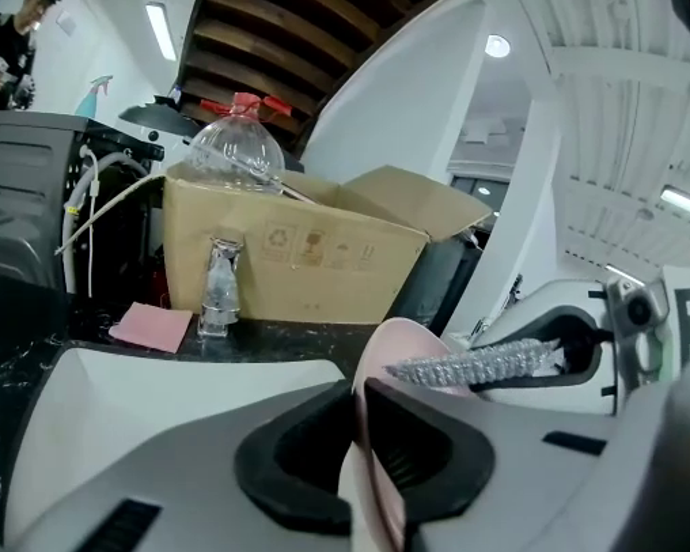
I'd like the distance from the camera to the surface at (524, 193). Use m. -> 1.045
Which is the closer of the two, the surface at (353, 132) or the surface at (237, 348)? -> surface at (237, 348)
Which of the surface at (254, 117) and the surface at (216, 238) is at the front, depth-wise? -> surface at (216, 238)
